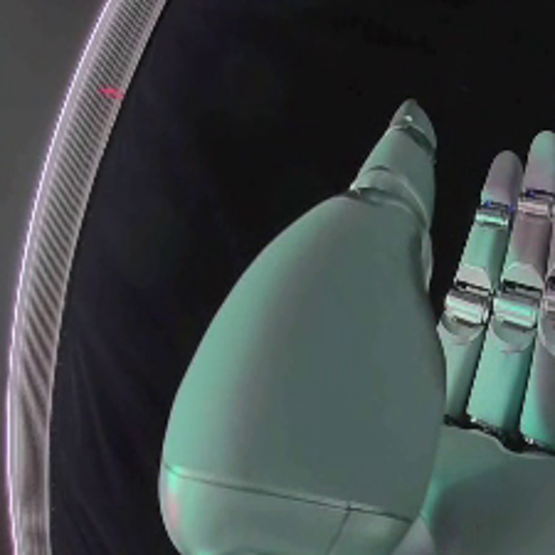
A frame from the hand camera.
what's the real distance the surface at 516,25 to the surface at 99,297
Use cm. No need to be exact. around 133 centimetres
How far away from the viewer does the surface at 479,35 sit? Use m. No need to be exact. around 0.52 metres
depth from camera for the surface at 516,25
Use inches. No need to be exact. around 19 inches
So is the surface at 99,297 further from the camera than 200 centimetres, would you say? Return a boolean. false
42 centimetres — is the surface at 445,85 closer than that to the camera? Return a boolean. false
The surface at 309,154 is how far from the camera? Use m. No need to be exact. around 0.71 metres
